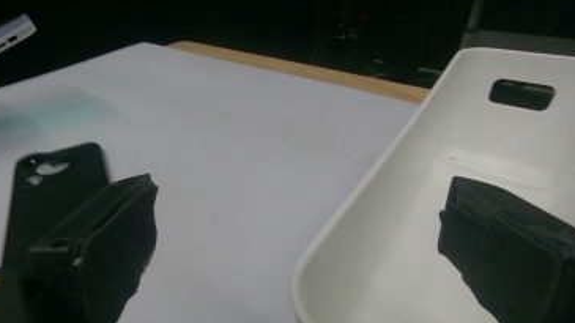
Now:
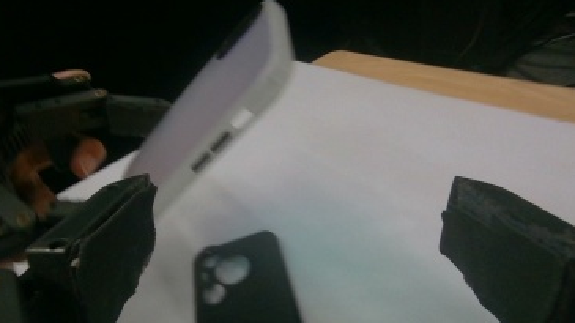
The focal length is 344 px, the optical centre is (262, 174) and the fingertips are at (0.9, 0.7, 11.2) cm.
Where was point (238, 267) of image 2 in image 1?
[58, 165]
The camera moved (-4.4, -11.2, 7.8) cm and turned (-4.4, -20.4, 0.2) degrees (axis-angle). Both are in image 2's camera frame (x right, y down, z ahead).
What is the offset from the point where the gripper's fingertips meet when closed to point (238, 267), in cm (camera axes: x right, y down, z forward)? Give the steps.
In image 1: (58, 165)
Lens distortion: small
Corrected for the turn = (58, 165) rotated by (4.4, 20.4, -0.2) degrees = (199, 141)
Disparity in y = 141 - 267 = -126 px
Pixels from centre = 141 - 174 = -33 px
Depth = (focal length × move down - pixels from centre × move ahead) / disparity = (344 × (-11.2) - (-33) × 7.8) / (-126) = (-3852.8 - (-257.4)) / (-126) = -3595.4 / (-126) = 28.5 cm
Right of the camera = (x - centre x) × depth / focal length = (238 - 262) × 28.5 / 344 = -2.0 cm
Down from the camera = (y - centre y) × depth / focal length = (267 - 174) × 28.5 / 344 = 7.7 cm
From the fingertips = (right, down, depth) - fingertips = (-2.0, 7.7, 28.5) - (0.9, 0.7, 11.2) = (-2.9, 7.0, 17.3) cm
Between the fingers? no
